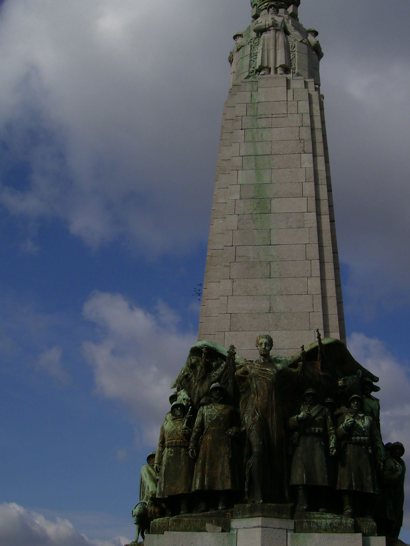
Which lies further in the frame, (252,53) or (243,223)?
(252,53)

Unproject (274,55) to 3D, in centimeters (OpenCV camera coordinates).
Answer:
(174, -544, 1713)

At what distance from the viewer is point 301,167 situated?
15.2m

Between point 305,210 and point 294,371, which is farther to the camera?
point 305,210

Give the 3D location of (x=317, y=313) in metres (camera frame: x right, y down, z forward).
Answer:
(2.21, 0.79, 13.29)

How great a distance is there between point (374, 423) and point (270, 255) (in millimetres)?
4243

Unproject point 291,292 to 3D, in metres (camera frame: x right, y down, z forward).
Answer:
(1.75, 0.39, 13.66)

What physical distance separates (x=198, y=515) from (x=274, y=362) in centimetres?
288

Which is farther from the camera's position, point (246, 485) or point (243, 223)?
point (243, 223)

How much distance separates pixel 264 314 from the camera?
13479 mm

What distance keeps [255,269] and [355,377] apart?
129 inches

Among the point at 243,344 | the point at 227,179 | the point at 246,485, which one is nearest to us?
the point at 246,485

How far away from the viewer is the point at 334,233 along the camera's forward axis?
14.7 m

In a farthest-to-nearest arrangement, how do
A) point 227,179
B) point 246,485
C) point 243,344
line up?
point 227,179 → point 243,344 → point 246,485

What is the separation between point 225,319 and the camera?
1356 centimetres

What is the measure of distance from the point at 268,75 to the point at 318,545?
11.2m

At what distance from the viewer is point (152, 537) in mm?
10825

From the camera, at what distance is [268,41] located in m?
17.4

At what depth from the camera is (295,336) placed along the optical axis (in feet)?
43.1

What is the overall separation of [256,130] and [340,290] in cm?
440

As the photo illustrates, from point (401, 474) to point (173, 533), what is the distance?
4121 millimetres

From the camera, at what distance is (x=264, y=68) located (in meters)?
16.9

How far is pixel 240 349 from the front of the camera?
1311 cm
